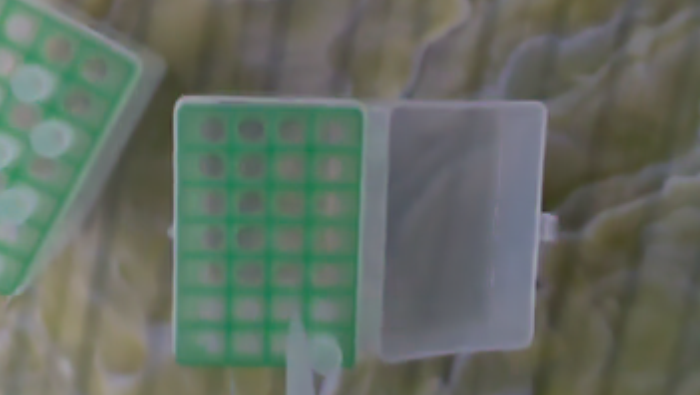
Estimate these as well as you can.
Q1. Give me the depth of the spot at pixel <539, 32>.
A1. Roughly 53.7 cm

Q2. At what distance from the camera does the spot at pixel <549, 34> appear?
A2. Roughly 53.8 cm

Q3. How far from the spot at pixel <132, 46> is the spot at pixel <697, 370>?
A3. Roughly 40.1 cm

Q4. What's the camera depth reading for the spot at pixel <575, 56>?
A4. Roughly 54.1 cm

